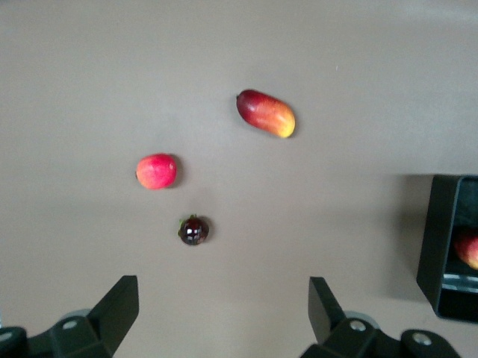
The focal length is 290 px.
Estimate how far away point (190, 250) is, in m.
0.648
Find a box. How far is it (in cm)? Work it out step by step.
Position in the image: (437, 260)
Edges: (447, 175), (447, 318)
Size in the image = 318 - 175 = 143 px
True size: about 23.9 cm
Depth = focal length * true size / size in the image = 290 * 23.9 / 143 = 48.5 cm
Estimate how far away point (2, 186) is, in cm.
71.7
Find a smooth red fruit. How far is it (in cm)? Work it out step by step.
Position in the image: (263, 111)
Edges: (237, 101), (294, 124)
Size in the image = sqrt((294 - 237)^2 + (124 - 101)^2) = 61 px
True size: about 11.4 cm
Depth = focal length * true size / size in the image = 290 * 11.4 / 61 = 54.2 cm
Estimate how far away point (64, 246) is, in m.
0.708
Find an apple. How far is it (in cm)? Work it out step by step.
Position in the image: (465, 242)
Edges: (465, 228), (465, 262)
Size in the image = 262 - 228 = 34 px
True size: about 6.1 cm
Depth = focal length * true size / size in the image = 290 * 6.1 / 34 = 52.0 cm
